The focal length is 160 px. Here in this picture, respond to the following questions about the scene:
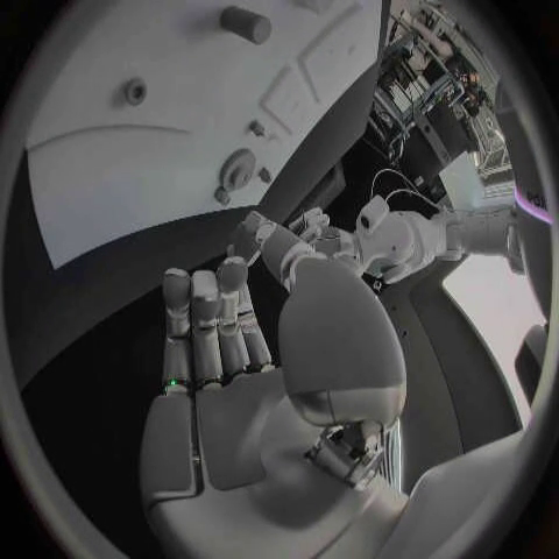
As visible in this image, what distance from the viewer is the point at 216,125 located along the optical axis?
129 mm

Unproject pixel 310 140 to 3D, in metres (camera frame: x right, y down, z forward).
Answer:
(0.084, -0.266, 0.312)

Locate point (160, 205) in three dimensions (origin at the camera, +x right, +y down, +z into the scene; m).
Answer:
(-0.138, -0.072, 0.151)

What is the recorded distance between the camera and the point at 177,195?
16.3 cm

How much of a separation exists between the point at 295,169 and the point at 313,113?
0.178 metres

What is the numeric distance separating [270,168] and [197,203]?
6.45 inches

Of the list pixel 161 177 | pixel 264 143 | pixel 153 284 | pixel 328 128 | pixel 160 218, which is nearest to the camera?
pixel 161 177

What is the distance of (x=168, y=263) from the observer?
26.4 centimetres

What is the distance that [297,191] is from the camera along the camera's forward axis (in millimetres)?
569

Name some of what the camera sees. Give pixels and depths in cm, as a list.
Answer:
- disc [239,174]: 20.0 cm

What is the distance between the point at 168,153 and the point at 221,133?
6.3cm

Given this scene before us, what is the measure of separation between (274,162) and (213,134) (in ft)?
0.549

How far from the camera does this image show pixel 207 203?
0.734ft

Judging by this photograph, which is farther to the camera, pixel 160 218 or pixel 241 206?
pixel 241 206

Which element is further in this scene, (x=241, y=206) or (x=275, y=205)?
(x=275, y=205)

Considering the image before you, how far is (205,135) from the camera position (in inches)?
5.11

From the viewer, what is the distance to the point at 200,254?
1.161ft

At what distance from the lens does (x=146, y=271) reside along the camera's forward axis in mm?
219
